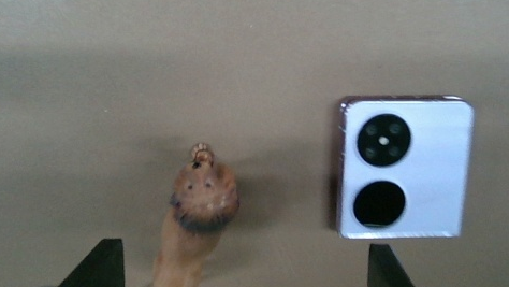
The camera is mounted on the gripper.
(1) On the image's horizontal axis, does the phone at (404, 167) fall left or right of the lion at (193, 224)?
Solution: Right
(2) Looking from the lion at (193, 224) in the image, is the phone at (404, 167) up or down?
Solution: Up
